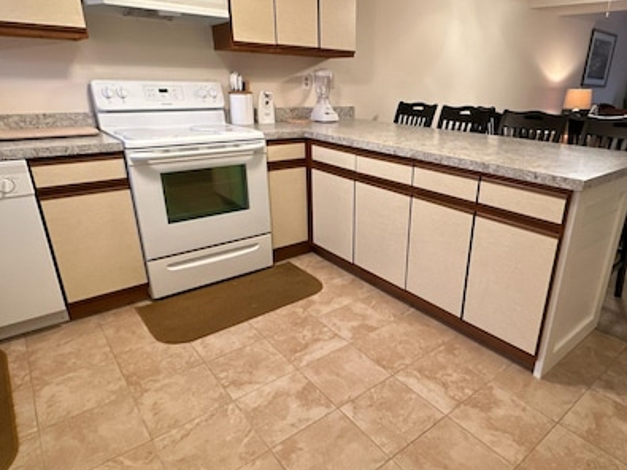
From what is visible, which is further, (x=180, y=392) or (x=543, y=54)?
(x=543, y=54)

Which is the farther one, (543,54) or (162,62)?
(543,54)

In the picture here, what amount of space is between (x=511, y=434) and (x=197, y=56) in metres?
2.80

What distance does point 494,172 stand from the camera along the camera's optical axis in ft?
5.21

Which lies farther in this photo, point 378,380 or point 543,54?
point 543,54

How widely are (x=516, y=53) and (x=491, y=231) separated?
405 centimetres

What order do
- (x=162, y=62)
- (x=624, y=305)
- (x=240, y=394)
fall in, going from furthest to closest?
(x=162, y=62)
(x=624, y=305)
(x=240, y=394)

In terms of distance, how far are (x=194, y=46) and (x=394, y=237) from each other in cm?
182

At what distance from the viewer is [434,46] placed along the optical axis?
3.82 m

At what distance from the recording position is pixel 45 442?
1594mm

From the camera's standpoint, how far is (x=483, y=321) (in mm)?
1837

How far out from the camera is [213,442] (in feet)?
5.01

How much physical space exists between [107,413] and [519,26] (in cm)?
538

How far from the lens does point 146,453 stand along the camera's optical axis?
1504 mm

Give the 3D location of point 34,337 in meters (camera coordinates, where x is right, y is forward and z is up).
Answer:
(-1.37, 2.23, -0.52)

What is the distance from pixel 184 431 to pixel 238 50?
217cm

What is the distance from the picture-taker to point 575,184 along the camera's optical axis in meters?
1.31

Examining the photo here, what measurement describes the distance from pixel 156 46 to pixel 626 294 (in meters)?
3.35

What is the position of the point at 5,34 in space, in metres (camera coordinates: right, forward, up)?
(-1.40, 2.08, 0.93)

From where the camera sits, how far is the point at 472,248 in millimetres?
1791

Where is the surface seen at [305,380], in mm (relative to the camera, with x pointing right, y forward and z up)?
(-16, 1789, -647)

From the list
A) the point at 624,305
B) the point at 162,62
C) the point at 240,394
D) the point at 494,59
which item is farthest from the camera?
the point at 494,59

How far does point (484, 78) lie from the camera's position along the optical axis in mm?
4393
